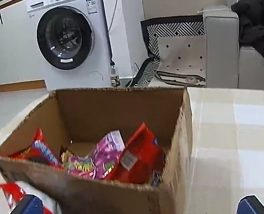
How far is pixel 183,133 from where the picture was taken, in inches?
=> 9.0
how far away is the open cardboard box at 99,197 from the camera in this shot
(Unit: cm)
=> 17.5
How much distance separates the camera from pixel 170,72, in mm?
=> 2116
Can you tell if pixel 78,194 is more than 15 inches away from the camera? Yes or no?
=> No
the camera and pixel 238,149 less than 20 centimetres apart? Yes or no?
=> No
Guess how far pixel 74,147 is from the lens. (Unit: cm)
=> 36.3
